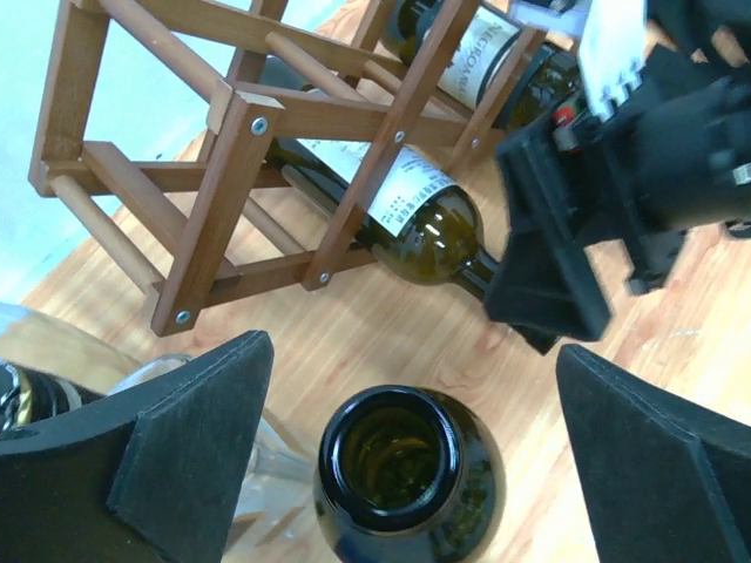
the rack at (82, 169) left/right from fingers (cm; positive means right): -18
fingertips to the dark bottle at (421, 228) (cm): 18
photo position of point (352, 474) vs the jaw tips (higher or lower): lower
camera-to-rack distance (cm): 28
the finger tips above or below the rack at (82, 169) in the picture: below
